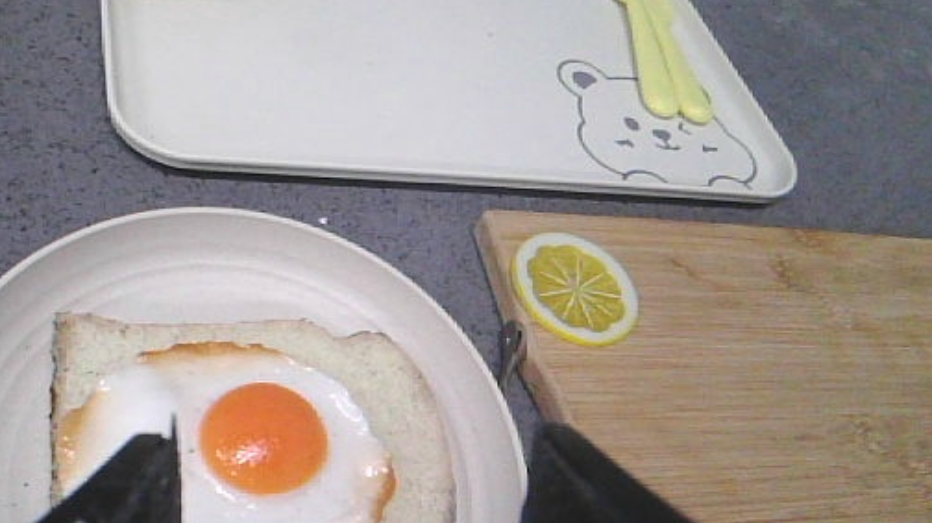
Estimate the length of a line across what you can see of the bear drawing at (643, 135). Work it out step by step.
Physical span: about 10.3 cm
Edge pixels: (578, 104), (747, 187)
Span in the image = sqrt((747 - 578)^2 + (187 - 104)^2) = 188 px
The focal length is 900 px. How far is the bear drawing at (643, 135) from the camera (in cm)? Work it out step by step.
Depth = focal length * physical span / span in the image = 900 * 10.3 / 188 = 49.3 cm
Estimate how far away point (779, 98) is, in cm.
57.5
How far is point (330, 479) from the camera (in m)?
0.297
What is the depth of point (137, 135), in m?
0.376
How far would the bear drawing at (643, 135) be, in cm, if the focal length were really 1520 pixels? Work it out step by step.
Depth = focal length * physical span / span in the image = 1520 * 10.3 / 188 = 83.3 cm
